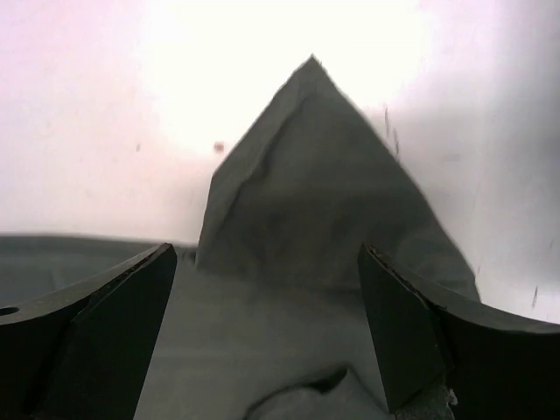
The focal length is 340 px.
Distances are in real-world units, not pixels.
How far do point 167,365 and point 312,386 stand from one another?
0.381ft

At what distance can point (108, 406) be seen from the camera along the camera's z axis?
0.09m

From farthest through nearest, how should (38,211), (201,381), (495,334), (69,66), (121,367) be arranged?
(201,381) > (38,211) > (69,66) > (121,367) > (495,334)

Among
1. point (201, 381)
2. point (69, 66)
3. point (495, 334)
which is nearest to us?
point (495, 334)

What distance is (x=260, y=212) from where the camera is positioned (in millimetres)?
226

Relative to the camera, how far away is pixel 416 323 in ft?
0.29

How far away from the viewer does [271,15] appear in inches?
7.67

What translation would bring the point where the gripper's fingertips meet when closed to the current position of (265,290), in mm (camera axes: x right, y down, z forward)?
(-4, 37, 93)

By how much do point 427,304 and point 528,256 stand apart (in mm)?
178

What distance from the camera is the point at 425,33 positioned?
0.19m

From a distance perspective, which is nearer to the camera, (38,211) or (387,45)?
(387,45)

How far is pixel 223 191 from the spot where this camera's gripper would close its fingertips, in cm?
8.8

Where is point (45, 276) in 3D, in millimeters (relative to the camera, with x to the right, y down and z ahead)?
(-182, 47, 262)

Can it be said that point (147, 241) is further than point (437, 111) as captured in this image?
Yes

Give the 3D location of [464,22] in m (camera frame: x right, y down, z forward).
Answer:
(0.100, -0.105, 0.185)

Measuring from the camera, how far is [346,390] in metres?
0.26

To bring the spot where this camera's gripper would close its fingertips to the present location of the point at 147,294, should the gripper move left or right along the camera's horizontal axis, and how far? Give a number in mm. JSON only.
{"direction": "left", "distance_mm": 41}

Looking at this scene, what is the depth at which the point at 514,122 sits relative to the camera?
0.20 m

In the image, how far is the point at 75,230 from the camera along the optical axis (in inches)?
9.75

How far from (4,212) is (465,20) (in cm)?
32.8

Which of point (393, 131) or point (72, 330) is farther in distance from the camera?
point (393, 131)

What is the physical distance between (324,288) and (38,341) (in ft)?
0.62

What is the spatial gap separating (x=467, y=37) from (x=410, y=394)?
187 millimetres

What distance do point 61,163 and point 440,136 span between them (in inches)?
9.77

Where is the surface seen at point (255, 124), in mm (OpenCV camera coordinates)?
(-16, -56, 212)

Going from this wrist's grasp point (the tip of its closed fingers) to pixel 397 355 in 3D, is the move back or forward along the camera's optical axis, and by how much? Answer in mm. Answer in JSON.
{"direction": "back", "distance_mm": 46}

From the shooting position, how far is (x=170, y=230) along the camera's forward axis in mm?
239
